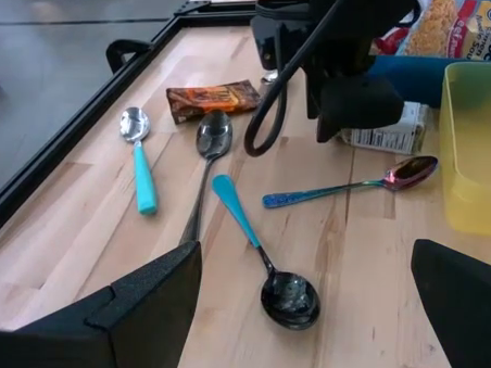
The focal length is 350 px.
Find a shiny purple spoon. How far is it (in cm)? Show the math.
Pixel: (411, 172)
Edge pixels: (273, 208), (436, 166)
Span in pixels = sqrt((436 - 273)^2 + (208 - 166)^2) = 168 px
True span ≈ 16.7 cm
Distance = focal length * true span / span in pixels = 350 * 16.7 / 168 = 34.8 cm
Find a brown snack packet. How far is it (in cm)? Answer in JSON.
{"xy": [233, 98], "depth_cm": 47.9}
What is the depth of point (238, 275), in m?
0.30
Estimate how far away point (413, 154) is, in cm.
38.0
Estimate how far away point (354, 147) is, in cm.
39.9
